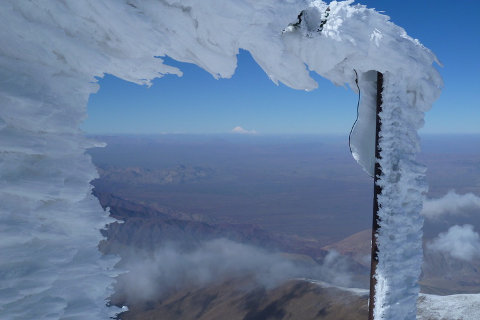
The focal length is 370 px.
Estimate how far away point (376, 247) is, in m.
2.003
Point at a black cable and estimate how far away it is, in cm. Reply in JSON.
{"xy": [357, 112], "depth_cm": 201.0}
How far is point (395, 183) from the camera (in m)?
1.996
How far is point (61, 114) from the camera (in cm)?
189.9
